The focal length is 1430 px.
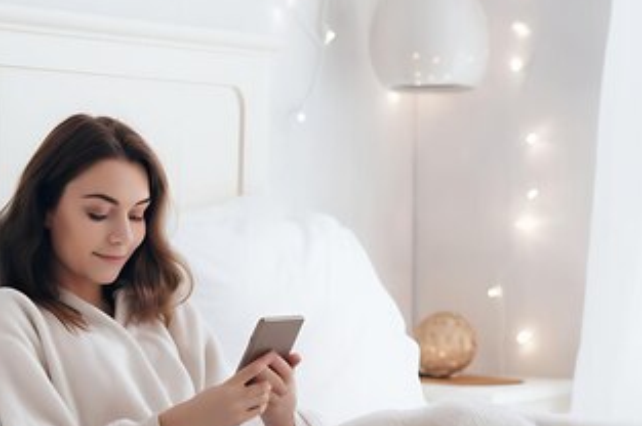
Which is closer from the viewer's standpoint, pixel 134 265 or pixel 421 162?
pixel 134 265

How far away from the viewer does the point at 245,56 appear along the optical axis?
2.79 meters

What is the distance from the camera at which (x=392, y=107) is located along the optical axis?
3347 millimetres

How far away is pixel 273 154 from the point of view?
9.87ft

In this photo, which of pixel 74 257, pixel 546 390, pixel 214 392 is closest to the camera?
pixel 214 392

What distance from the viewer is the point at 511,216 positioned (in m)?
3.23

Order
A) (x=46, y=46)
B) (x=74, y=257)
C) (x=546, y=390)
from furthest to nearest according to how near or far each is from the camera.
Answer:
(x=546, y=390) → (x=46, y=46) → (x=74, y=257)

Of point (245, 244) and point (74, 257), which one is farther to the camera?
point (245, 244)

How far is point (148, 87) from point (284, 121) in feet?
1.70

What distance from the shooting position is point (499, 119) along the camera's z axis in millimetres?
3257

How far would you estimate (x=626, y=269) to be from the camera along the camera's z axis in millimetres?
2829

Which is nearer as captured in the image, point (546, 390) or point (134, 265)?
point (134, 265)

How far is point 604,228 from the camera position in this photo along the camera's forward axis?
113 inches

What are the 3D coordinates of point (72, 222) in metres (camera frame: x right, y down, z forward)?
(-0.35, 0.01, 2.02)

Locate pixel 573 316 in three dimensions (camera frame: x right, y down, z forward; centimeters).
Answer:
(55, 23, 313)

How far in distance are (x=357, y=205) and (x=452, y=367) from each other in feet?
1.55

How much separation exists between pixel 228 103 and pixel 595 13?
88cm

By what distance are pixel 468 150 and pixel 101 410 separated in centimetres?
160

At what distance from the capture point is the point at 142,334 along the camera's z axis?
205 centimetres

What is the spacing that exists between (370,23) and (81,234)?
54.1 inches

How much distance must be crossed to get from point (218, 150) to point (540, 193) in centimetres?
82

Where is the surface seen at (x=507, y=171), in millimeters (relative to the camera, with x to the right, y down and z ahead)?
(424, -95, 3242)

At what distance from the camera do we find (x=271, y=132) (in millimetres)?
3005
